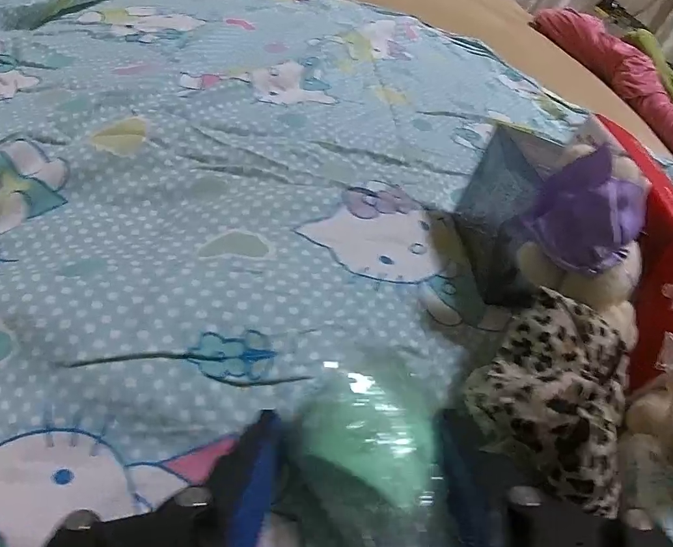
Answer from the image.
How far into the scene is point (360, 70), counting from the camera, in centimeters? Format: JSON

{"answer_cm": 31.4}

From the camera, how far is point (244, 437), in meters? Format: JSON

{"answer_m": 0.097}

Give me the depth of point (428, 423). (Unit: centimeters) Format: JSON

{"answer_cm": 10.4}

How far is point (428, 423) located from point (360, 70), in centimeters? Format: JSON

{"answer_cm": 30.3}

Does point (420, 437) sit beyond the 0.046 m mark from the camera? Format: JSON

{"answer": true}

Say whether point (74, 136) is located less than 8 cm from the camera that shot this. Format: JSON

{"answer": false}

